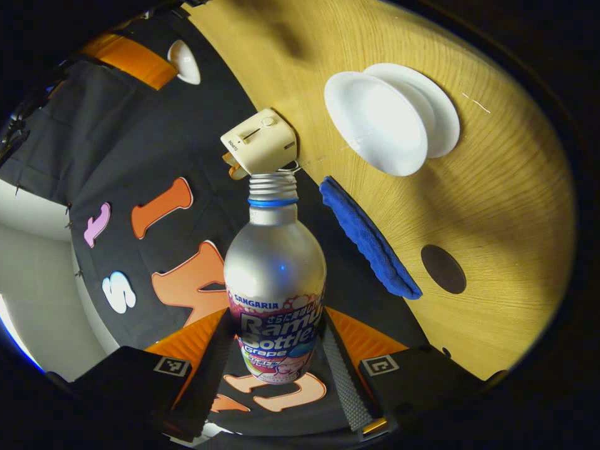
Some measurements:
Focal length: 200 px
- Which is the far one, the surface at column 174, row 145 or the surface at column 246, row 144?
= surface at column 174, row 145
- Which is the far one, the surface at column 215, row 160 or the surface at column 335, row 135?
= surface at column 215, row 160
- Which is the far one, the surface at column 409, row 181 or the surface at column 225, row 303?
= surface at column 225, row 303
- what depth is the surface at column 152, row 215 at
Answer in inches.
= 22.3
